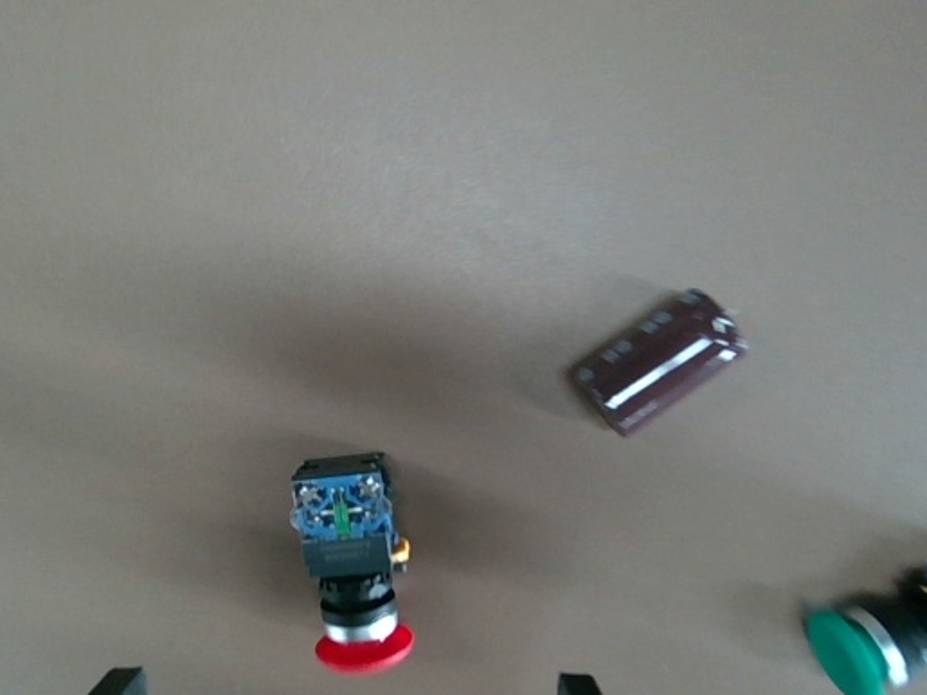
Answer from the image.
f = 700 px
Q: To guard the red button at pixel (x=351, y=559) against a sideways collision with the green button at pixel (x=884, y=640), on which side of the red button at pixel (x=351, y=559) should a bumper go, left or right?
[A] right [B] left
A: [A]
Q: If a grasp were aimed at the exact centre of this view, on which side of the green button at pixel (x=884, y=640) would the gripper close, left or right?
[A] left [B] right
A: [A]
